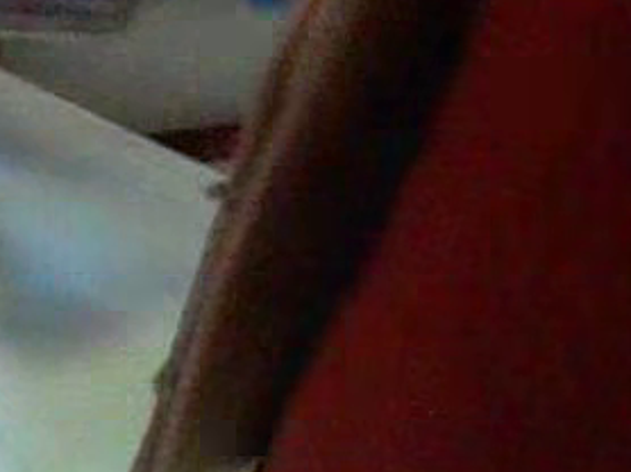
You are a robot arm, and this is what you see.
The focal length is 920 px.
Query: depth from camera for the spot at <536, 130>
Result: 4.8 centimeters
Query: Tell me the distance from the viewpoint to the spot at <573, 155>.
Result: 4.7 centimeters
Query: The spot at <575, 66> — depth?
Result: 4.7 centimeters
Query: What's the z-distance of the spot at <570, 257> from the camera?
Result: 4.7 centimeters
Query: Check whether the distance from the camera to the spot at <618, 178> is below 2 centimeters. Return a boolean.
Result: False
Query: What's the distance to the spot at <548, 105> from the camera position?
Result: 4.8 centimeters
